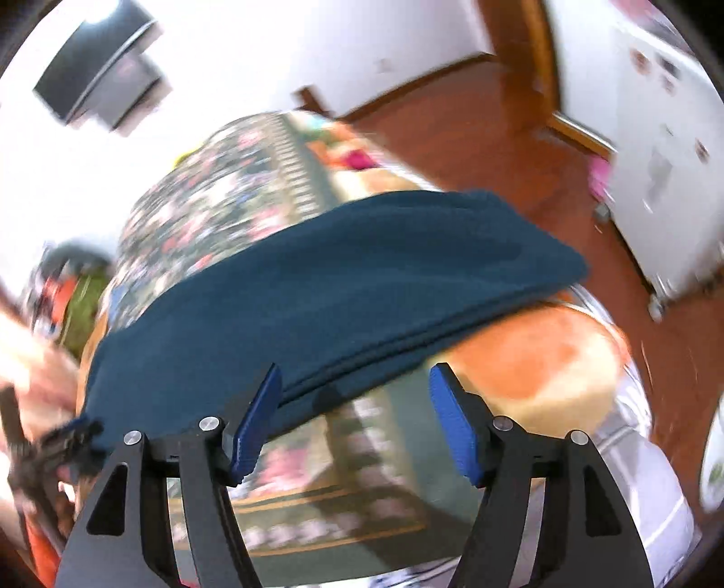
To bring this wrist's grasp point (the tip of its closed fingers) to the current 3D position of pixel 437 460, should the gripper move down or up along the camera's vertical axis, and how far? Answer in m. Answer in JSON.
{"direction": "down", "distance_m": 0.041}

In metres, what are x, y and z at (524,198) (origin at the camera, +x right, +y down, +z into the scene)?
(0.591, -0.359, 0.799)

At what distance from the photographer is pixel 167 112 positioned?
0.975 meters

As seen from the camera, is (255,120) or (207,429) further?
(255,120)

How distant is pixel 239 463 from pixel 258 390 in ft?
0.095

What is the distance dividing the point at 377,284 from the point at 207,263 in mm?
248

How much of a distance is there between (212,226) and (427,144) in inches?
44.61

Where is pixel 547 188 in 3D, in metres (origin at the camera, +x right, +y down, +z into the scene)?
(0.688, -0.401, 0.764)

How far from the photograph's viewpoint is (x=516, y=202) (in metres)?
0.807

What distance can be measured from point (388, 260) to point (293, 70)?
1603mm

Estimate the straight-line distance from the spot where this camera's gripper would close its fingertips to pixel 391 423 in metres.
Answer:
0.030

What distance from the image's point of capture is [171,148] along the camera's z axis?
3.726ft

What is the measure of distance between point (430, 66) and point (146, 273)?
2.003m

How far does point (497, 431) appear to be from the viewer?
0.068 m

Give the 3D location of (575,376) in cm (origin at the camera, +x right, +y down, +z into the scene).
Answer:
(12.6, 4.3, 11.9)

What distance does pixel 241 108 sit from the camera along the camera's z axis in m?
1.169

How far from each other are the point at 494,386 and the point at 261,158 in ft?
1.426

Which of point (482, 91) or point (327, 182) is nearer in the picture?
point (327, 182)

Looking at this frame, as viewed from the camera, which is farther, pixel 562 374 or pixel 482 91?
pixel 482 91

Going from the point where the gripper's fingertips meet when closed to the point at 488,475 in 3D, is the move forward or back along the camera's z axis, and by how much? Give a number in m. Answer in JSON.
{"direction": "back", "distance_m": 0.072}

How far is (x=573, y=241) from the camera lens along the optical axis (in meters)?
0.655

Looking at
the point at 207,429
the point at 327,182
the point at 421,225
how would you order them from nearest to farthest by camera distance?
the point at 207,429 < the point at 421,225 < the point at 327,182

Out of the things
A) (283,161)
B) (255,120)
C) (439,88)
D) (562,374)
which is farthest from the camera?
(439,88)

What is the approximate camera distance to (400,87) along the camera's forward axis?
4.612 feet

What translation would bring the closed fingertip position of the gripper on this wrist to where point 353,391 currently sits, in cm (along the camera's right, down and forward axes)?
(-0.2, 0.9, 0.7)

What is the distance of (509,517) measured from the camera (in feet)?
0.133

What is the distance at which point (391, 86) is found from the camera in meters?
1.397
